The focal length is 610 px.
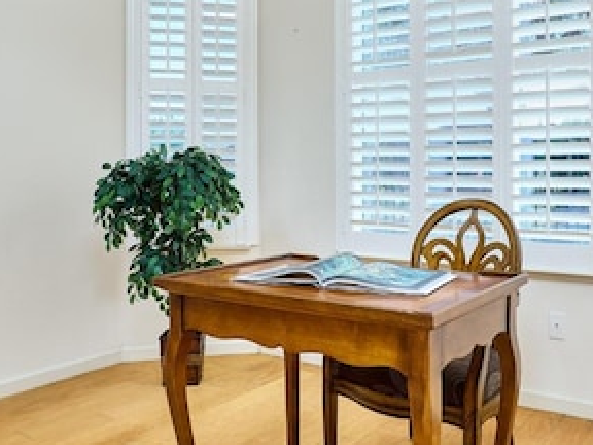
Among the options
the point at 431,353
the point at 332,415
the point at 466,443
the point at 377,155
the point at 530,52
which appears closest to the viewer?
the point at 431,353

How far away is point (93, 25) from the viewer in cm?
353

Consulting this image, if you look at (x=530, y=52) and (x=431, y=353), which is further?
(x=530, y=52)

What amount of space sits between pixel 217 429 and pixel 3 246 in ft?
4.73

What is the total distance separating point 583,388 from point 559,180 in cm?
93

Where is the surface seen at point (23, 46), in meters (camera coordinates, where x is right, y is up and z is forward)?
(-1.36, 0.91, 3.26)

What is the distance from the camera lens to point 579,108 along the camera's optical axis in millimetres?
2478

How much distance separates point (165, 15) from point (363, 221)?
169cm

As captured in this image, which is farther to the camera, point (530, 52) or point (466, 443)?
point (530, 52)

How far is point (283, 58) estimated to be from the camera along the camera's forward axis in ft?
11.9

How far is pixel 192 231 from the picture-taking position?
3.21 m

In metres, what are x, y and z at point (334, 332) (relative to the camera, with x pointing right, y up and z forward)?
(0.10, -0.26, 1.49)

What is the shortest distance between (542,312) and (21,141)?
2.70 metres

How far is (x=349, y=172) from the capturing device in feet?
11.0

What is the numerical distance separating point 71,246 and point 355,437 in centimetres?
189

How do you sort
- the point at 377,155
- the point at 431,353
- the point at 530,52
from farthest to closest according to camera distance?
the point at 377,155 > the point at 530,52 > the point at 431,353

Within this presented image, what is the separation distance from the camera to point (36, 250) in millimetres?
3395

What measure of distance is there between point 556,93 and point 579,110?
0.42ft

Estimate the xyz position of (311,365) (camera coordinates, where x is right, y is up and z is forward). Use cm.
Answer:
(11, -81, 360)

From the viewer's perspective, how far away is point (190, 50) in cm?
366

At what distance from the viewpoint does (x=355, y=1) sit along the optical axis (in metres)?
3.26

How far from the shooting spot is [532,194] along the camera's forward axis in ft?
8.73

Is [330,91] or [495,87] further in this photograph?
[330,91]
